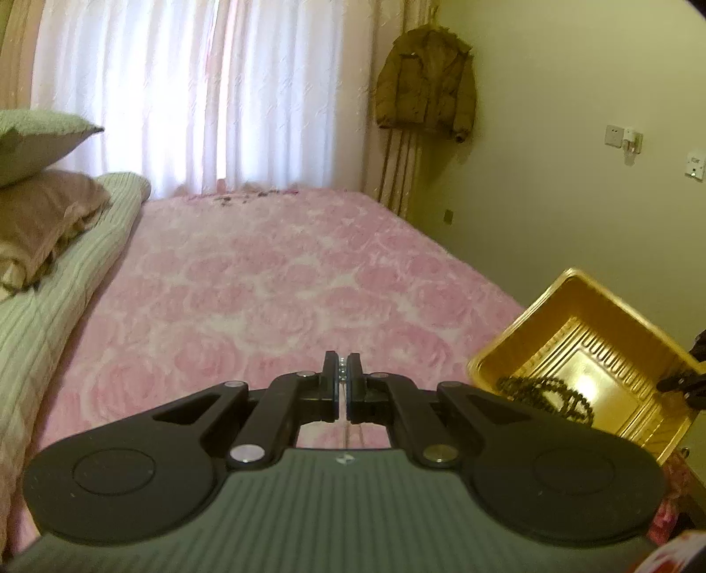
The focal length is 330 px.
- Pick the nearer of the spot at pixel <533, 201> and the spot at pixel <507, 263>. Reply in plain English.
- Should be the spot at pixel <533, 201>.
- Between the spot at pixel <535, 278> and the spot at pixel <460, 159>, which is nearer the lens? Reply in plain English.
- The spot at pixel <535, 278> sits closer.
- What's the depth to the spot at pixel <138, 144>, in meters? Reply in plain English.
- About 1.40 meters.
- What's the distance from my viewpoint to the spot at pixel <516, 159>, in meters? Reply in plain English.
- It's 1.44 meters away.
- I need to know: is the spot at pixel <173, 124> over 0.94 meters from the camera? Reply YES or NO.
- YES.
